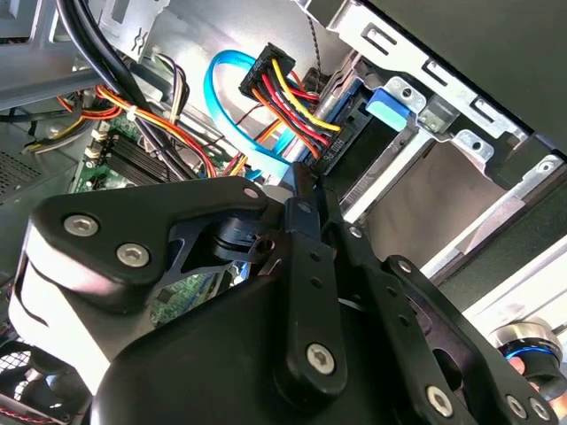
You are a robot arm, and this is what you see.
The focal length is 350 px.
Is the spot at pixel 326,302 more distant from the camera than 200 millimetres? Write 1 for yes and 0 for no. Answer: 0
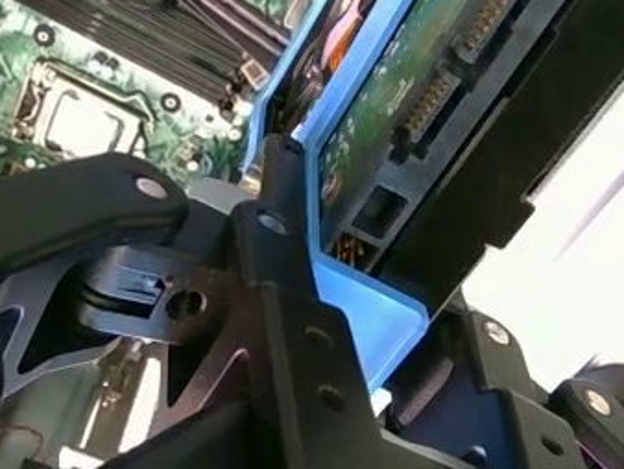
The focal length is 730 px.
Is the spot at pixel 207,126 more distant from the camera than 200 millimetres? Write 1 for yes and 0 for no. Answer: 1
